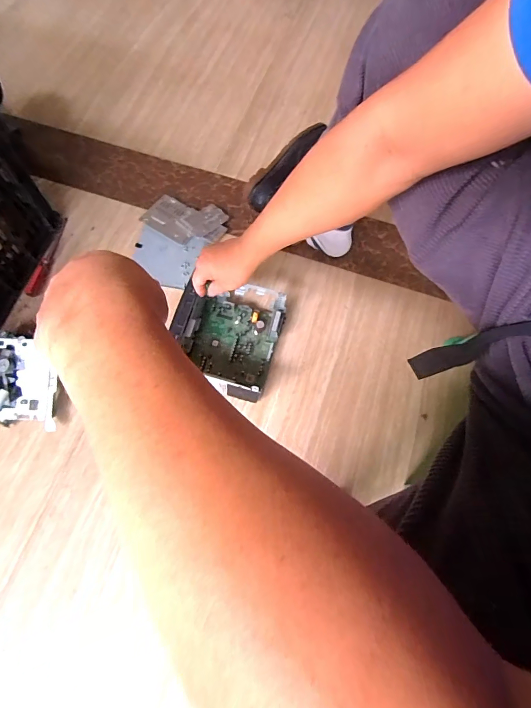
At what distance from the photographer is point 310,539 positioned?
0.12 metres

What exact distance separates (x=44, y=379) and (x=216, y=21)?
44.77 inches

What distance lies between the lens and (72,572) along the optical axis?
59.1 centimetres

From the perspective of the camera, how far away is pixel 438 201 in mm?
371

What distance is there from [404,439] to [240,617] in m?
0.62

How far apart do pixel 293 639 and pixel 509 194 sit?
0.38 metres

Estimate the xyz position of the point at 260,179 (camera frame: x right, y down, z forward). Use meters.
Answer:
(-0.011, -0.371, 0.765)

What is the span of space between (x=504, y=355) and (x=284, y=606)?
0.35 meters

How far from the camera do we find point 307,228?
1.424ft

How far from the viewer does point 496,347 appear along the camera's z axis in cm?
37.8

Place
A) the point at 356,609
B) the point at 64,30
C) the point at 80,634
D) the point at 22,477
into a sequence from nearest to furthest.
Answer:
the point at 356,609, the point at 80,634, the point at 22,477, the point at 64,30

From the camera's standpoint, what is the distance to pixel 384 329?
2.394 ft

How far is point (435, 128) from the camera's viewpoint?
0.908 feet

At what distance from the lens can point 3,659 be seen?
0.58m

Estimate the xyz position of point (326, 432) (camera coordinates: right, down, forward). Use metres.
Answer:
(0.110, 0.140, 0.679)

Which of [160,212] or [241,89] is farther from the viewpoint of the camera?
[241,89]

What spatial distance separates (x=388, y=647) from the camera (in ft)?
0.35

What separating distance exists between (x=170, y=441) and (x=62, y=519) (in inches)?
24.08

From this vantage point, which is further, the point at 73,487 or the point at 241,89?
the point at 241,89

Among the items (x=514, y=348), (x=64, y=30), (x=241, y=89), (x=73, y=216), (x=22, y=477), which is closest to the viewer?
(x=514, y=348)

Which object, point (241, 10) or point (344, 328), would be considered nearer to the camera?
point (344, 328)

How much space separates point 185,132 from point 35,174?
36.5cm

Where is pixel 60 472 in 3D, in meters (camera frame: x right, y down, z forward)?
(-0.354, 0.203, 0.639)
